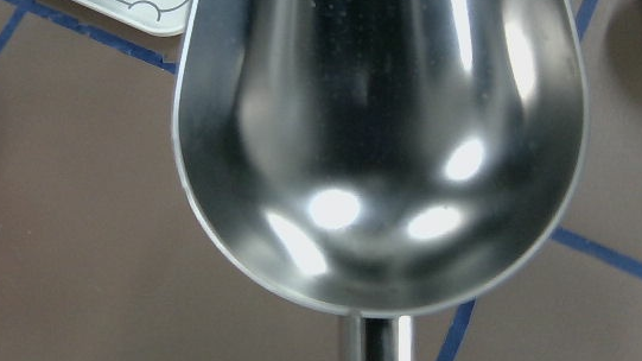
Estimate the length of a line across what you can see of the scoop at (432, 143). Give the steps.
True span ≈ 11.8 cm
Edges: (175, 143), (583, 143)
Span in pixels = 583 - 175 = 408 px
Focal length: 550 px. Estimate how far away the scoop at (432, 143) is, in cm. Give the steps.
Depth = focal length × true span / span in pixels = 550 × 11.8 / 408 = 15.9 cm
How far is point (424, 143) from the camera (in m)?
0.168
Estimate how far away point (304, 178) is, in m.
0.169
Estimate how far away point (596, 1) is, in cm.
39.2
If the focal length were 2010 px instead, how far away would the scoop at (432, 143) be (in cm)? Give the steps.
Depth = focal length × true span / span in pixels = 2010 × 11.8 / 408 = 58.1 cm
